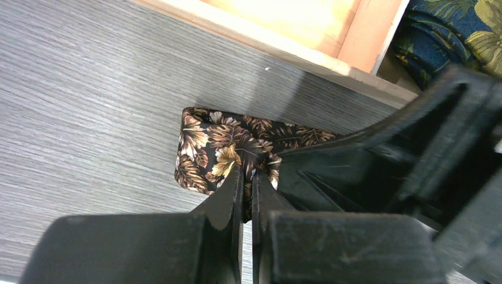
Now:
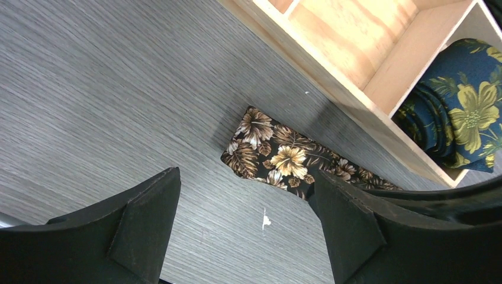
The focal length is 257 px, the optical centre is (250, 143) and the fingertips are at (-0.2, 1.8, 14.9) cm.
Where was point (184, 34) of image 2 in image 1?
[93, 46]
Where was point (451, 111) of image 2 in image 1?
[469, 38]
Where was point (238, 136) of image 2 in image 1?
[178, 148]
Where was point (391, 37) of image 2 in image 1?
out of view
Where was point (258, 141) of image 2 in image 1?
[194, 150]
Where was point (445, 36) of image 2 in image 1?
out of view
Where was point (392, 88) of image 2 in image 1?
[373, 31]
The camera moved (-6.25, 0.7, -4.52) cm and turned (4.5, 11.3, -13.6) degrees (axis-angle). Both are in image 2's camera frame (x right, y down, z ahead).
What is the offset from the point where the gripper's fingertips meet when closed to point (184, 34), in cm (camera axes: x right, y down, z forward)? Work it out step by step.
In image 1: (93, 46)
Lens distortion: small
With the camera's turn undone = (93, 46) rotated by (-4.5, -11.3, 13.6) degrees = (51, 12)
Shift in x = 51 - 184 = -133 px
Pixels from centre = 51 - 250 = -199 px
Depth = (focal length · move right - pixels from centre · move ahead) / shift = (257 · (-6.25) - (-199) · (-4.52)) / (-133) = (-1606.25 - 899.48) / (-133) = -2505.73 / (-133) = 18.8 cm
Right of the camera = (x - centre x) · depth / focal length = (184 - 250) · 18.8 / 257 = -4.8 cm
Down from the camera = (y - centre y) · depth / focal length = (34 - 143) · 18.8 / 257 = -8.0 cm
From the fingertips = (right, down, depth) - fingertips = (-4.8, -8.0, 18.8) - (-0.2, 1.8, 14.9) = (-4.6, -9.8, 3.9) cm
Between the fingers? no
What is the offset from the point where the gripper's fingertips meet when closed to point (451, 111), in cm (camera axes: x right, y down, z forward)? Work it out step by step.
In image 1: (469, 38)
Lens distortion: small
With the camera's turn undone = (469, 38) rotated by (-4.5, -11.3, 13.6) degrees = (403, 113)
Shift in x = 403 - 451 = -48 px
Pixels from centre = 403 - 250 = 153 px
Depth = (focal length · move right - pixels from centre · move ahead) / shift = (257 · (-6.25) - 153 · (-4.52)) / (-48) = (-1606.25 - (-691.56)) / (-48) = -914.69 / (-48) = 19.1 cm
Right of the camera ≈ 15.2 cm
Down from the camera ≈ -2.4 cm
From the fingertips = (right, down, depth) - fingertips = (15.2, -2.4, 19.1) - (-0.2, 1.8, 14.9) = (15.4, -4.2, 4.2) cm
Between the fingers? no
